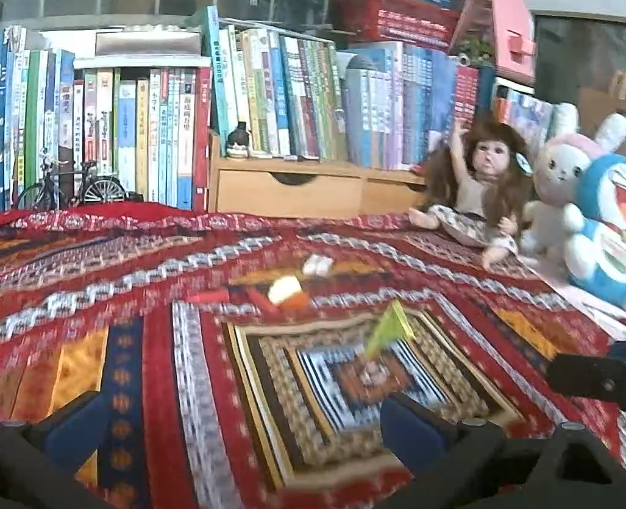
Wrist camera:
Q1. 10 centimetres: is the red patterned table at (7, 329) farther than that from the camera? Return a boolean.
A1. true

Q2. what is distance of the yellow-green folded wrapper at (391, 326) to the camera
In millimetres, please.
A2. approx. 423 millimetres

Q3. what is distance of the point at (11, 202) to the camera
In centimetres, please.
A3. approx. 56.4 centimetres

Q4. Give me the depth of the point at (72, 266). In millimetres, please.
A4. approx. 467 millimetres

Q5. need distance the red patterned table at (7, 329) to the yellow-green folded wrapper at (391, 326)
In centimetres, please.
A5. approx. 35.5 centimetres

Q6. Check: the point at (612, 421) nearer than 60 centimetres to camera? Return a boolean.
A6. true

